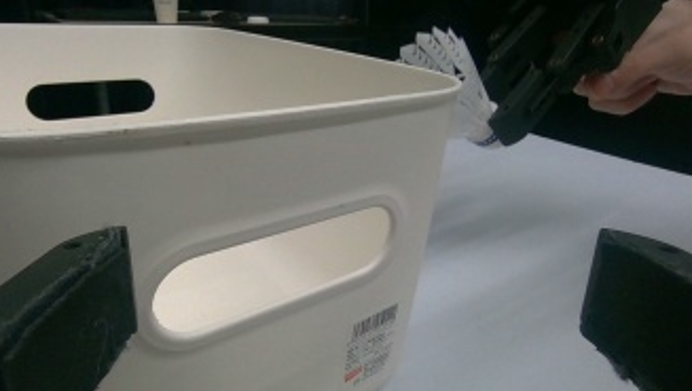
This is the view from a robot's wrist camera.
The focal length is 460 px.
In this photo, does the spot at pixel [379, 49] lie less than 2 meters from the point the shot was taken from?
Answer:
yes
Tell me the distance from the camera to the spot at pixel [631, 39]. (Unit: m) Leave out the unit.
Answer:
0.264
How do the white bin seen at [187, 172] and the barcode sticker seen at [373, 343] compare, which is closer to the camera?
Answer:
white bin
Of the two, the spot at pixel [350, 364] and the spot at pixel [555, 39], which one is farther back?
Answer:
spot at pixel [555, 39]
